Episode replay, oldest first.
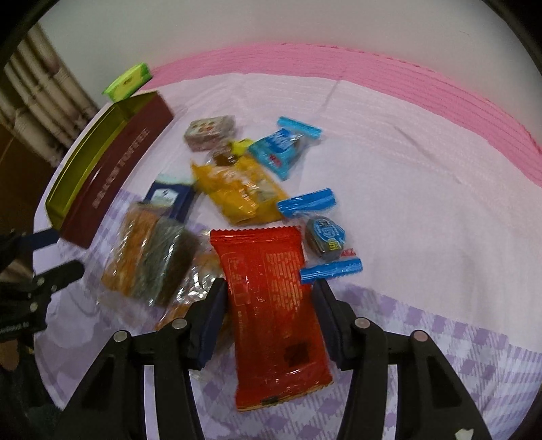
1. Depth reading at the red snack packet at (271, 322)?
104 millimetres
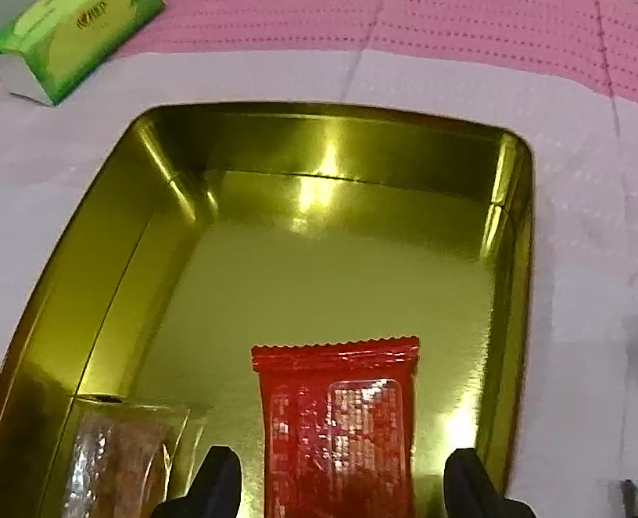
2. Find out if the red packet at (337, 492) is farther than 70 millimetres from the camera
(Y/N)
Y
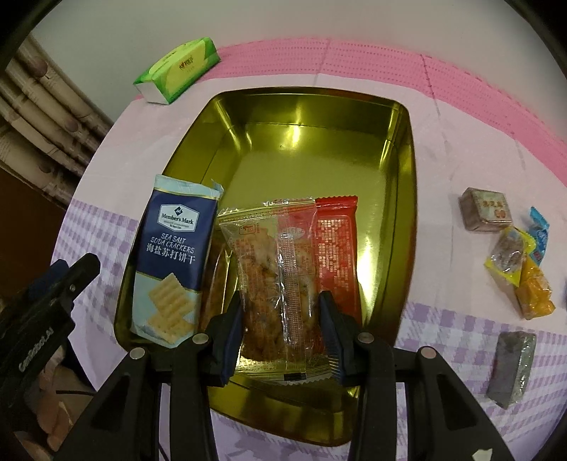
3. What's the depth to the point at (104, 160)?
276 millimetres
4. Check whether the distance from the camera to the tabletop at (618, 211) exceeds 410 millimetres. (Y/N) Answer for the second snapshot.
N
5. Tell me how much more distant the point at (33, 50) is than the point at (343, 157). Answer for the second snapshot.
75 millimetres
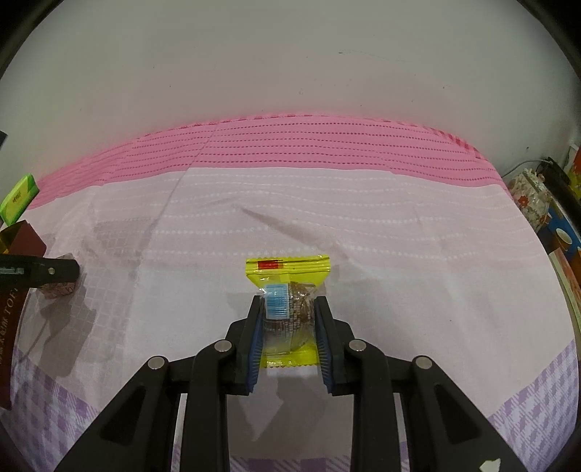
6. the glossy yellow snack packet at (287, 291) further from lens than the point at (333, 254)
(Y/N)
N
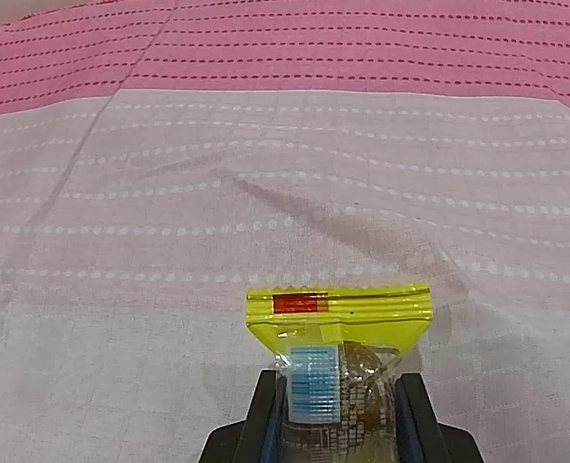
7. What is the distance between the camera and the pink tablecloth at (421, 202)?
171 millimetres
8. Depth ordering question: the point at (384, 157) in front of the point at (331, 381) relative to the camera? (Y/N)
N
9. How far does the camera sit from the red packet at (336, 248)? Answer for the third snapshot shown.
142 millimetres
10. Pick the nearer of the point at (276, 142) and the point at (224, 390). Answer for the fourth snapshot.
The point at (224, 390)
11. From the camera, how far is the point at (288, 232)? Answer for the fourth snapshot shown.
164 millimetres
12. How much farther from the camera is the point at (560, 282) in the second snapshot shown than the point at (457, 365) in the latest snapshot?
61 millimetres
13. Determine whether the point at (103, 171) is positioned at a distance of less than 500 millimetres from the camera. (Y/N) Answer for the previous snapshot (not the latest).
Y
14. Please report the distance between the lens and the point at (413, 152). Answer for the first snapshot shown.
158 millimetres
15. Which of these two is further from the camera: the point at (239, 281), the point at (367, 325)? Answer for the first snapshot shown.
The point at (239, 281)
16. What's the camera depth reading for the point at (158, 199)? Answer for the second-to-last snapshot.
195 millimetres
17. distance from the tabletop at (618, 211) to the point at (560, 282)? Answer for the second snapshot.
55 millimetres
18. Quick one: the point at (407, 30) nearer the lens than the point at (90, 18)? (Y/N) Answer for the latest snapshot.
Y
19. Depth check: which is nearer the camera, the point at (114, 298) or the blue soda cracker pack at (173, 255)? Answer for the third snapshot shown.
The blue soda cracker pack at (173, 255)
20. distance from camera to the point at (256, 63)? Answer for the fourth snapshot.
246 millimetres
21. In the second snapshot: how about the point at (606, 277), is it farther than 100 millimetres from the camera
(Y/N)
Y
